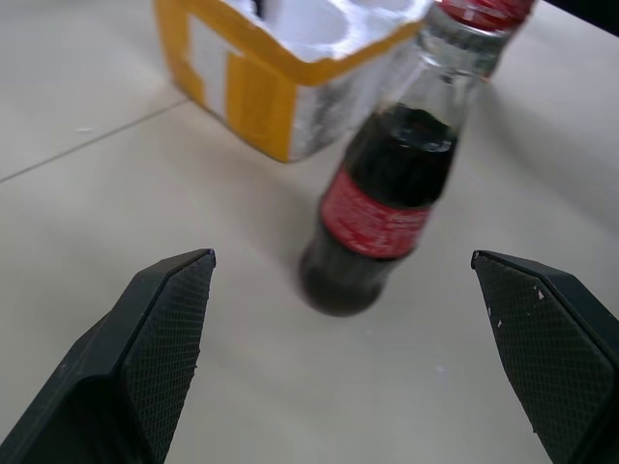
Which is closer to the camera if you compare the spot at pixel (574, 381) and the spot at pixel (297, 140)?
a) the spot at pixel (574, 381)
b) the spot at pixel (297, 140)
a
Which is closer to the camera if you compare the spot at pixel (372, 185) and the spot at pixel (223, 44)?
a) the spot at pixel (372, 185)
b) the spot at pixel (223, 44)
a
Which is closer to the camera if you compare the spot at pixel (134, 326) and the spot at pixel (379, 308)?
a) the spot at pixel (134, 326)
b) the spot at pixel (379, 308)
a
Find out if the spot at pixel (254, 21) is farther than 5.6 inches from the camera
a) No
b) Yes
b
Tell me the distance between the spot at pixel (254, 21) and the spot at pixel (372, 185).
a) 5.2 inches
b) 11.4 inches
a
